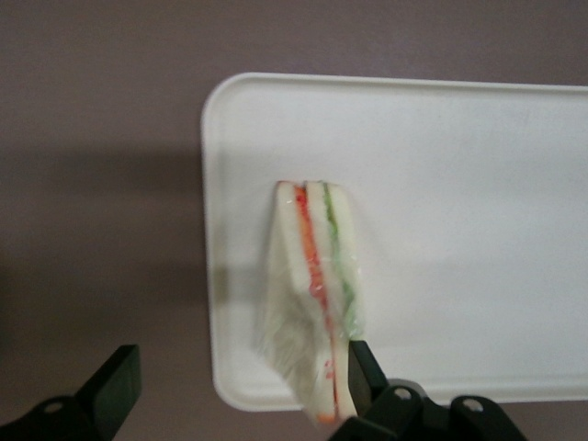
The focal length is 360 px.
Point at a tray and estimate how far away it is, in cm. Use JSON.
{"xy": [464, 175], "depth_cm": 27.3}
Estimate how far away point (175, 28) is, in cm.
23.4
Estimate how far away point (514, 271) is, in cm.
29.8
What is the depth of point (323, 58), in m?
0.245
